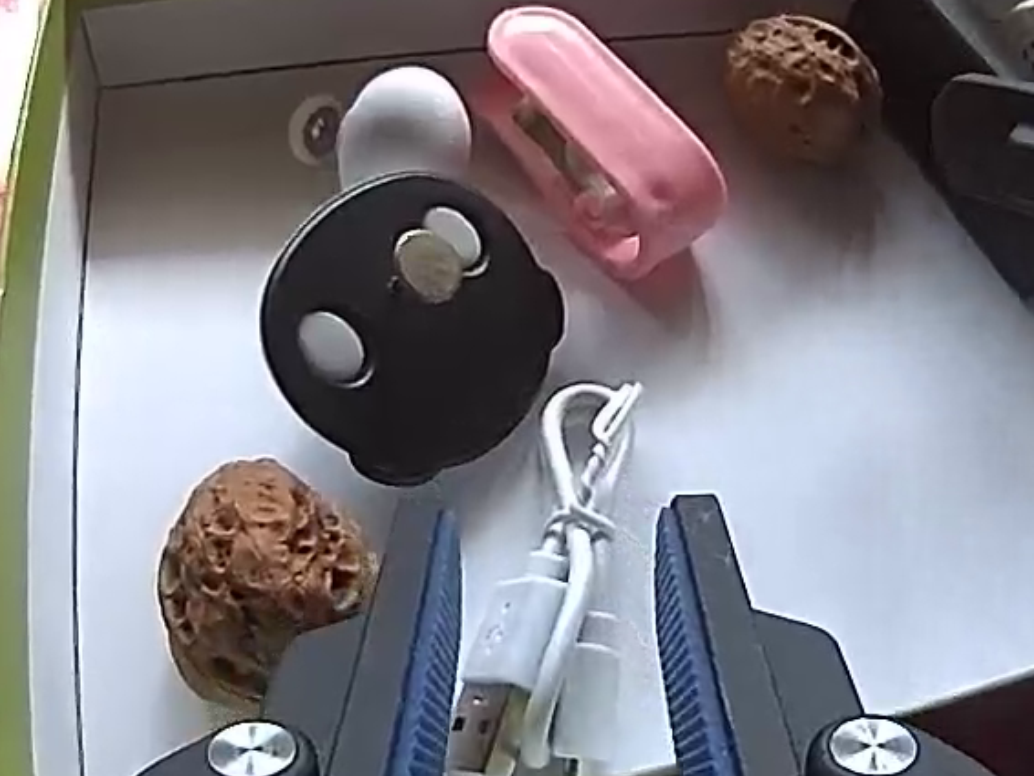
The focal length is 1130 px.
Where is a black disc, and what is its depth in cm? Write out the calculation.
Position in the image: (411, 340)
Opposite edges: (307, 221), (514, 428)
Span in the image = √((514 − 307)² + (428 − 221)²) = 293 px
Physical span ≈ 4.1 cm
Depth = focal length × physical span ÷ span in the image = 1130 × 4.1 ÷ 293 = 15.8 cm
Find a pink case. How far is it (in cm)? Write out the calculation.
Position in the image: (603, 139)
Opposite edges: (493, 20), (687, 250)
Span in the image = √((687 − 493)² + (250 − 20)²) = 301 px
Physical span ≈ 4.9 cm
Depth = focal length × physical span ÷ span in the image = 1130 × 4.9 ÷ 301 = 18.4 cm
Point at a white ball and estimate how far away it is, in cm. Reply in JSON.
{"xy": [402, 121], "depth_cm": 17.1}
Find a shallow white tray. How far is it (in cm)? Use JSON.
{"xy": [919, 468], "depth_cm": 16.6}
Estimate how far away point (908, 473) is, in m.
0.17
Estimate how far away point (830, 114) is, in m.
0.19
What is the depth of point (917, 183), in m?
0.20
